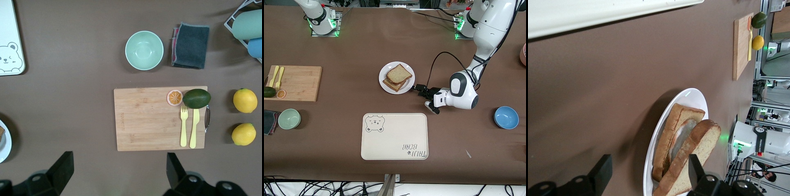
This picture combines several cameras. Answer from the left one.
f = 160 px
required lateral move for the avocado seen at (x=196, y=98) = Right
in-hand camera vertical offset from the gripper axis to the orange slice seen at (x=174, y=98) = Up 1.6cm
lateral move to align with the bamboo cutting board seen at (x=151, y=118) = Right 8.6cm
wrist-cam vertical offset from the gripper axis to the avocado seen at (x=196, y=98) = Up 2.1cm
